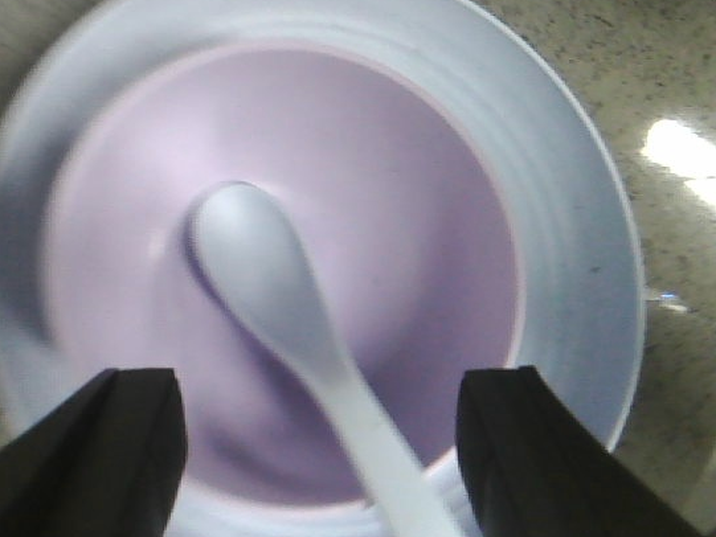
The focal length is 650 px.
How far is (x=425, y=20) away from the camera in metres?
0.258

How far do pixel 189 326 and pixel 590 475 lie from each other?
0.563ft

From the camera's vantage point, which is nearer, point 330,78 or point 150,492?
point 150,492

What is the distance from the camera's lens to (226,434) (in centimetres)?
20.9

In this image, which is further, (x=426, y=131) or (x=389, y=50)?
(x=389, y=50)

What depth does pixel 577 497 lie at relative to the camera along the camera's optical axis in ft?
0.258

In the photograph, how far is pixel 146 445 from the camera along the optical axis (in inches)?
3.56

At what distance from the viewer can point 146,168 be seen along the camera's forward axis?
21.7 centimetres

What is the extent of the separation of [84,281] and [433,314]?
0.115 meters

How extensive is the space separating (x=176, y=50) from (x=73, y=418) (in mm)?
189

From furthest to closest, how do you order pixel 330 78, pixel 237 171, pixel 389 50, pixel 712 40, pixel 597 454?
1. pixel 712 40
2. pixel 389 50
3. pixel 237 171
4. pixel 330 78
5. pixel 597 454

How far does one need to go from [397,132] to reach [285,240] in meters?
0.059

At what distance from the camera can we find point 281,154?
238 millimetres

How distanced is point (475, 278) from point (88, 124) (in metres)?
0.146

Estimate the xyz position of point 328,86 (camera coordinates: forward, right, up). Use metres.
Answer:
(0.212, -0.010, 0.060)

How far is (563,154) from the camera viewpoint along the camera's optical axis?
0.855 ft

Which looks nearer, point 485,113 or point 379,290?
point 379,290

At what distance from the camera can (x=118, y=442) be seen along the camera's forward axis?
91mm

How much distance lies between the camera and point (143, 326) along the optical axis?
0.220 metres

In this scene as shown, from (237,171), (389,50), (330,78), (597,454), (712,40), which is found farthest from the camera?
(712,40)

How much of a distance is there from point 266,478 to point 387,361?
60 millimetres

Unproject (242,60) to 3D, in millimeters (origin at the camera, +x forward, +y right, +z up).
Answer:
(200, -36, 65)

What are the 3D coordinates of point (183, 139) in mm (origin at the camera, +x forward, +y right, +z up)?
(221, -60, 44)
